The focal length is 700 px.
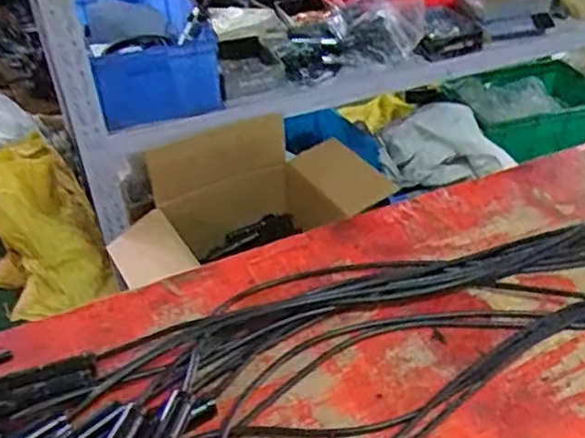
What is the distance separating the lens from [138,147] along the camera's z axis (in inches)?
66.29

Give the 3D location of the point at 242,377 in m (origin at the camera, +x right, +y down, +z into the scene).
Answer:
(-0.061, 0.190, 0.844)

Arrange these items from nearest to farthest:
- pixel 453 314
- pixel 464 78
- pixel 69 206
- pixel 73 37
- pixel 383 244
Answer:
pixel 453 314
pixel 383 244
pixel 73 37
pixel 69 206
pixel 464 78

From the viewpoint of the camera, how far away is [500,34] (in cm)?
214.8

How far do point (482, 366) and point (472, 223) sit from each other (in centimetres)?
32.6

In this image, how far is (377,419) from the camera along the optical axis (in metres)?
0.791

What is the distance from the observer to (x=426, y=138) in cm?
218.5

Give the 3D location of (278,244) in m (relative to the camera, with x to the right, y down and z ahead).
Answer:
(-0.020, 0.038, 1.054)

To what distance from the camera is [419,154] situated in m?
2.204

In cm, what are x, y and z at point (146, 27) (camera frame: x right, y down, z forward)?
(-39.6, -51.7, 193.8)

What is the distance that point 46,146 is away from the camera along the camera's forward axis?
1.963 metres

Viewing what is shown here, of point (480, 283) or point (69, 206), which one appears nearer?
point (480, 283)

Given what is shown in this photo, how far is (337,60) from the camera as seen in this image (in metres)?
1.914

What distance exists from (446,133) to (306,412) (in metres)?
1.512

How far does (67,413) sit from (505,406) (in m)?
0.499

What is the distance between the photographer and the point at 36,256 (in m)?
1.954

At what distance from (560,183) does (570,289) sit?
0.836 feet

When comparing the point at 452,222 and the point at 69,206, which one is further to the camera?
the point at 69,206

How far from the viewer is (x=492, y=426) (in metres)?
0.776

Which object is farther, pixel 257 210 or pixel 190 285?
pixel 257 210

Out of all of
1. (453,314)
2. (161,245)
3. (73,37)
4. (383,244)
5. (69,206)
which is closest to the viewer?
(453,314)

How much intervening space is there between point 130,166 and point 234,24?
518mm

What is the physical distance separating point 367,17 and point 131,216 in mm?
846
